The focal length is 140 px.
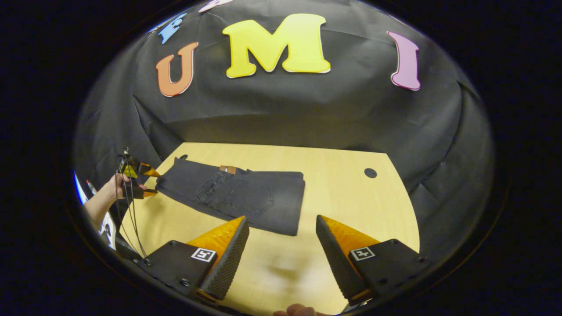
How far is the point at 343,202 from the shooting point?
0.384 m

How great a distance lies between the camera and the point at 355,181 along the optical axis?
449 millimetres

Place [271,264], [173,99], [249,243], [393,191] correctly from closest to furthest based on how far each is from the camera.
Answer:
[271,264], [249,243], [393,191], [173,99]

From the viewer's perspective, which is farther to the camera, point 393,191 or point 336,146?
point 336,146

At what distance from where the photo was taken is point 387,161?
0.514 meters

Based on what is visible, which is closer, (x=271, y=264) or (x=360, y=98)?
(x=271, y=264)

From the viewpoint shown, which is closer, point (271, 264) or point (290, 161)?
point (271, 264)

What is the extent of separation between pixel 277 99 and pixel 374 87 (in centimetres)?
35.8

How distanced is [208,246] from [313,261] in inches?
11.44

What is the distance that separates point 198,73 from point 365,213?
85.6cm

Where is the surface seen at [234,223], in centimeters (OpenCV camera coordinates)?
(-4.8, 7.2, 12.6)

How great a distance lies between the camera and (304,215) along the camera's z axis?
0.366m

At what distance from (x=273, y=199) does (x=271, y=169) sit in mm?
184

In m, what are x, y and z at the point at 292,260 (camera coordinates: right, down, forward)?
(0.026, 0.267, 0.257)

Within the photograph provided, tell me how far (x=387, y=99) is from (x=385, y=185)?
35.9 cm

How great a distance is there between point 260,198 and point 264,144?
0.354 m

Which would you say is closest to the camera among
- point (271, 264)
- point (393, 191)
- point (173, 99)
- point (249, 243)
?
point (271, 264)

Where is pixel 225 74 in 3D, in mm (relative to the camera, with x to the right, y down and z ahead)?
(-216, -382, 415)

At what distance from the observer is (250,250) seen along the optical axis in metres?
0.285

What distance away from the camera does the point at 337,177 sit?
472 millimetres

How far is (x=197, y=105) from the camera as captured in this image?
0.529m

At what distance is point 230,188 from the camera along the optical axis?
404 millimetres

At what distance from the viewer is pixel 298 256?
26.6cm
